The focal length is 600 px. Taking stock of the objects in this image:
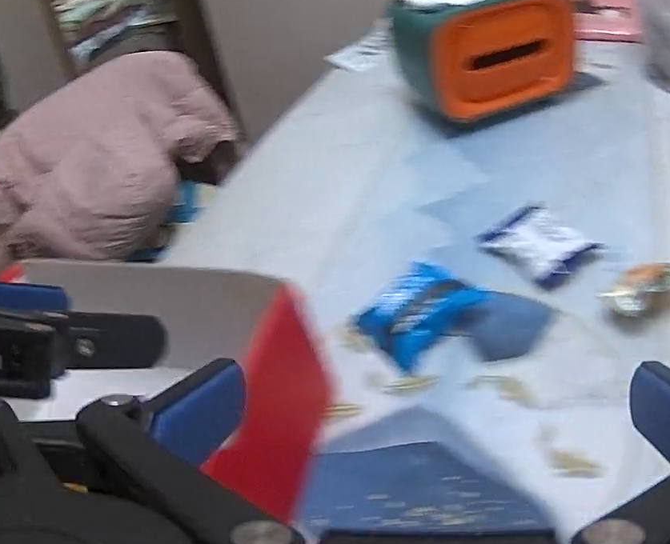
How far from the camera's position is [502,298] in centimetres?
45.0

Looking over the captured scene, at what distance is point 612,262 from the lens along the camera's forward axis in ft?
1.461

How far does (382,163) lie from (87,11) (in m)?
3.426

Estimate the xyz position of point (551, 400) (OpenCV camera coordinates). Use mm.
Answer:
(141, 87, 370)

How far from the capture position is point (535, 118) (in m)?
0.637

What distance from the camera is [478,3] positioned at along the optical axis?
55.3cm

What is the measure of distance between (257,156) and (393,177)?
19.3cm

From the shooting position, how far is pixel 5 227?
41.22 inches

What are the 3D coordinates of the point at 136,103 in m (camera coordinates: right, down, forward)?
(-0.397, -0.317, 1.090)

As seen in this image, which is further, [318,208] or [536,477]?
[318,208]

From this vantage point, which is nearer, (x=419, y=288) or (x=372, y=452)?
(x=372, y=452)

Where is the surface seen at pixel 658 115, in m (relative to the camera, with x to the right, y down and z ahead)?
(0.362, -0.176, 0.585)

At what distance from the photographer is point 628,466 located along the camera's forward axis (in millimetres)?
318

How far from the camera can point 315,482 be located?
37.3 centimetres

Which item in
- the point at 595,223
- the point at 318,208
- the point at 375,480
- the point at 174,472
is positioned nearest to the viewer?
the point at 174,472

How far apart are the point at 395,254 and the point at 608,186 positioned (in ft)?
0.704

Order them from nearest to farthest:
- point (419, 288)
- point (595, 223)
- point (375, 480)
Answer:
1. point (375, 480)
2. point (419, 288)
3. point (595, 223)

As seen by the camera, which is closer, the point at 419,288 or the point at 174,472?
the point at 174,472

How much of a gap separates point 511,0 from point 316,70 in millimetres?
767

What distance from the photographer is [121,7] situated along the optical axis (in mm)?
3266

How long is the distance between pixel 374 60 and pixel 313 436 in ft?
2.108

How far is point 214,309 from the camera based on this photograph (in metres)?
0.406

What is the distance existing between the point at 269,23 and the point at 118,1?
2.642 meters
